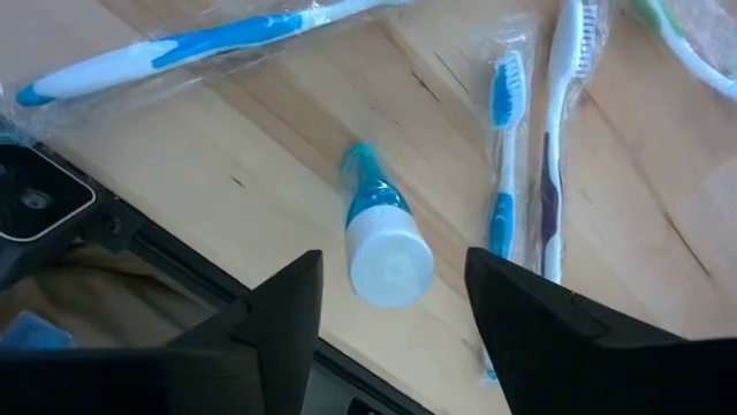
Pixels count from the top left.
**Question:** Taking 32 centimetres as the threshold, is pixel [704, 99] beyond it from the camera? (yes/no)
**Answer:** No

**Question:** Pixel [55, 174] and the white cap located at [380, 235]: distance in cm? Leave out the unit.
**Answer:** 14.9

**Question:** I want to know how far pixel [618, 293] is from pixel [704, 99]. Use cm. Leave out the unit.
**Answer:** 11.6

